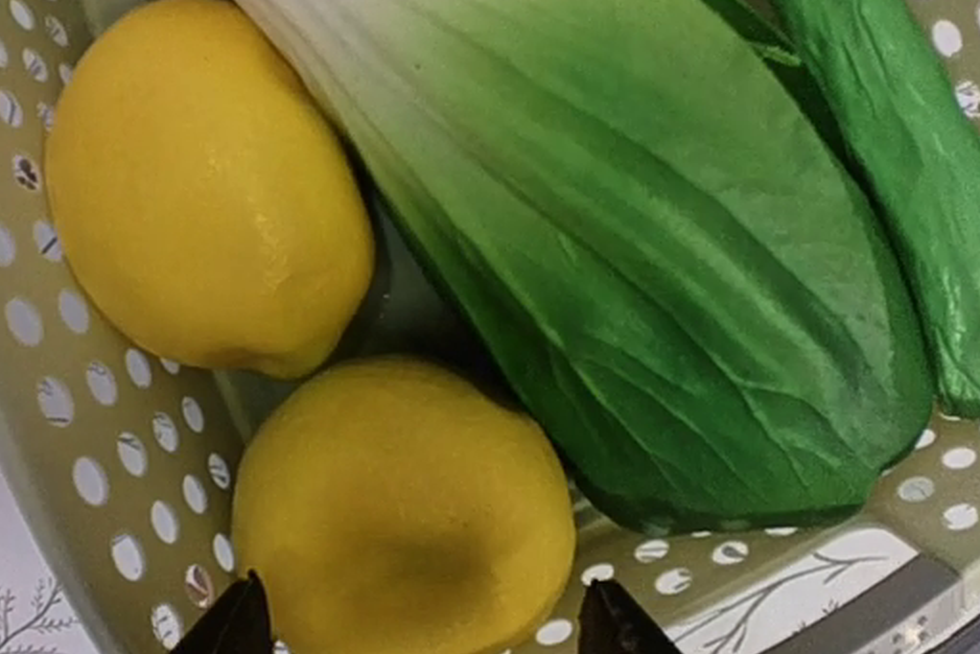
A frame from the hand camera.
how do i move the hand so it points straight at the long dark green toy cucumber at [913, 146], left/right and up/down
Answer: right by 10.3 cm / up by 6.6 cm
